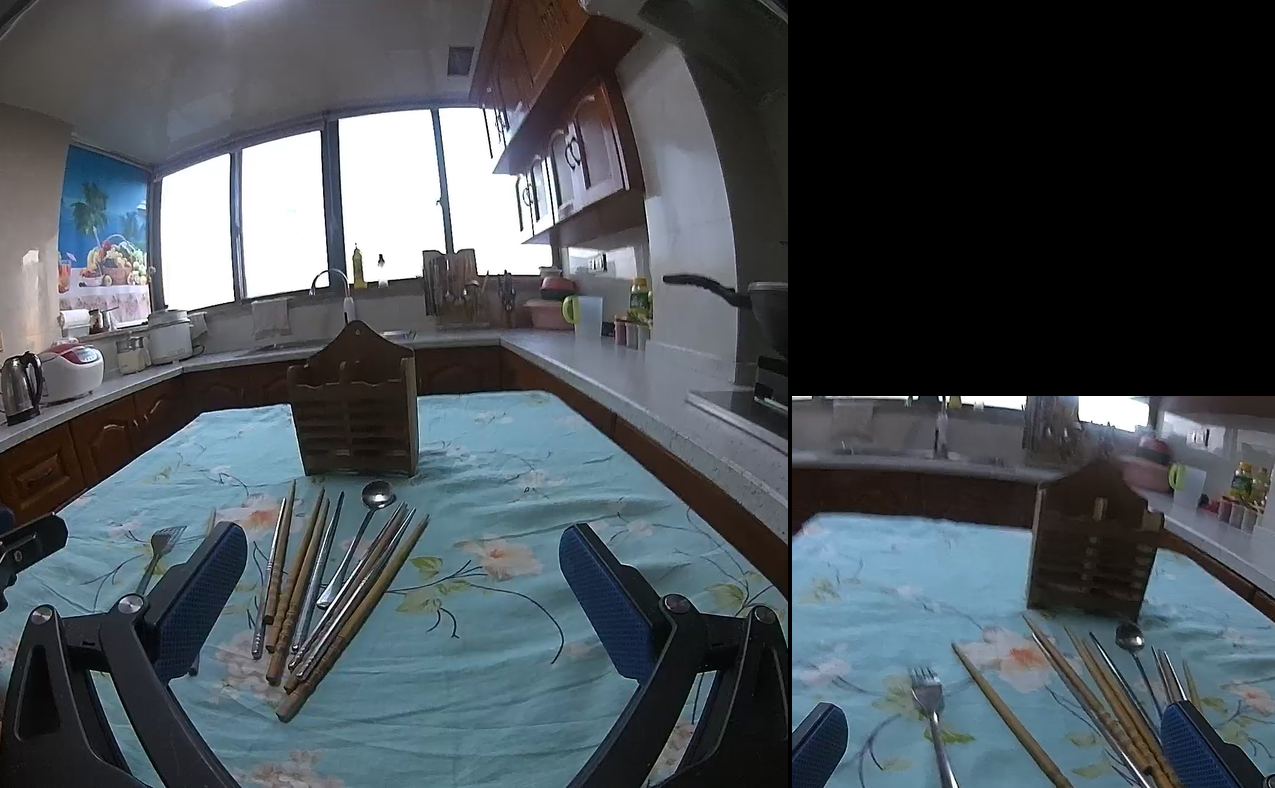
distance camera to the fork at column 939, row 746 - 23.0 cm
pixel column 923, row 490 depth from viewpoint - 136.7 cm
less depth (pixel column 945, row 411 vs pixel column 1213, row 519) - pixel column 1213, row 519
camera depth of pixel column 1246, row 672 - 38.7 cm
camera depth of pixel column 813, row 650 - 29.1 cm
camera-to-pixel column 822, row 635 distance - 31.4 cm
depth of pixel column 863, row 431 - 169.0 cm
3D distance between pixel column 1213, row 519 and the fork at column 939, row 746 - 122.3 cm
